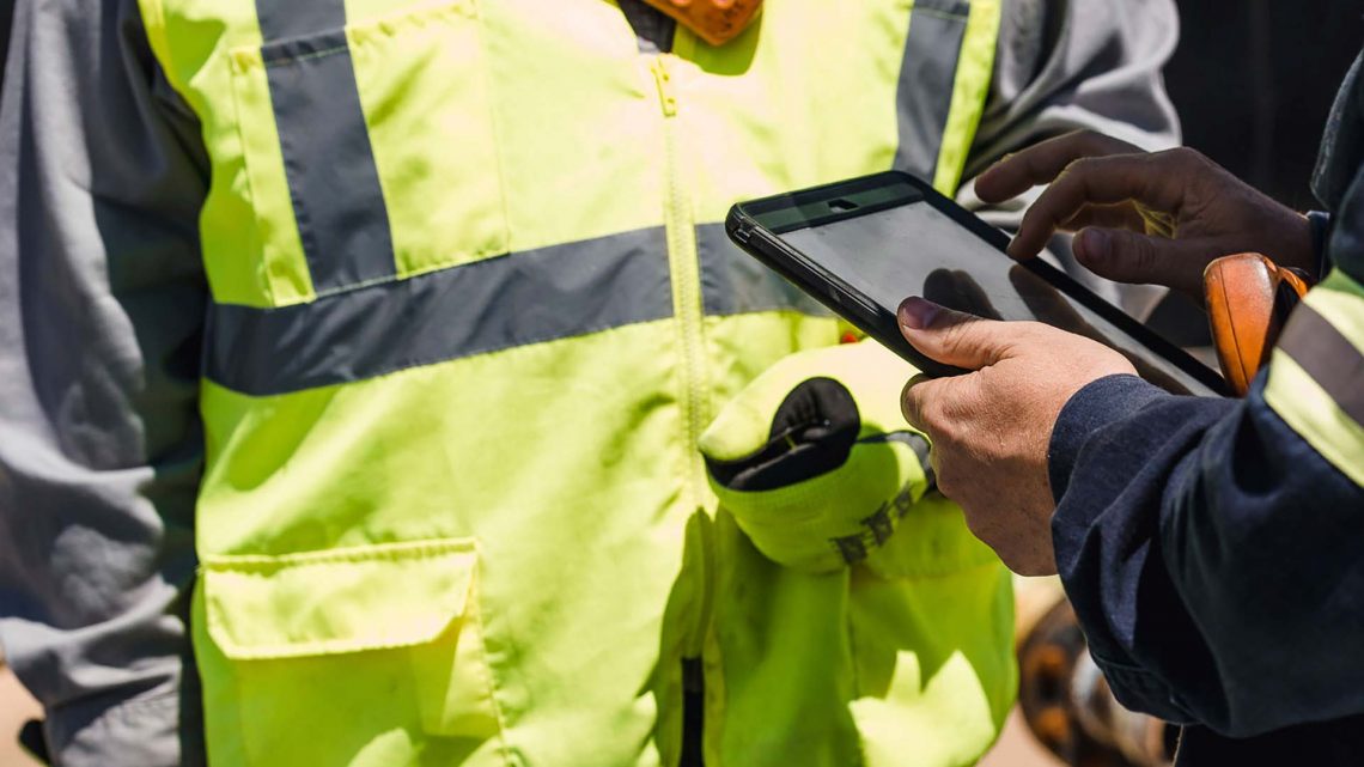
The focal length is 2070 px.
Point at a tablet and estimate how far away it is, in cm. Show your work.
Position in the image: (935, 265)
Edge pixels: (734, 207), (1225, 384)
Size in the image = √((1225 - 734)² + (384 - 207)²) = 522 px
Physical size ≈ 21.0 cm
Depth = focal length · physical size / size in the image = 2070 · 21.0 / 522 = 83.3 cm
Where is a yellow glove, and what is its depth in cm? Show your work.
Position in the image: (820, 456)
Edge pixels: (779, 562), (869, 341)
Size in the image = √((869 - 779)² + (562 - 341)²) = 239 px
Physical size ≈ 9.9 cm
Depth = focal length · physical size / size in the image = 2070 · 9.9 / 239 = 85.7 cm
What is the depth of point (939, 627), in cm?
93.7
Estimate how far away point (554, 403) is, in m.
0.884
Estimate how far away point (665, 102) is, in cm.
88.5
